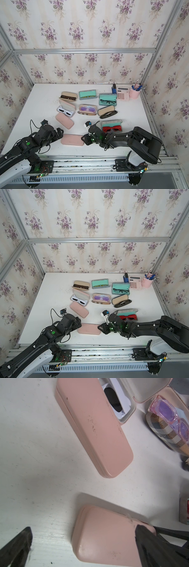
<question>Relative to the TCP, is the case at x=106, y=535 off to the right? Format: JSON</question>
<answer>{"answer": true}</answer>
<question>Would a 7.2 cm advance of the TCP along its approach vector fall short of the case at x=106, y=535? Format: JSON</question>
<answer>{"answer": false}</answer>
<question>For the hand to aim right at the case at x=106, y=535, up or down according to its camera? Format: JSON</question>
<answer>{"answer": "down"}</answer>
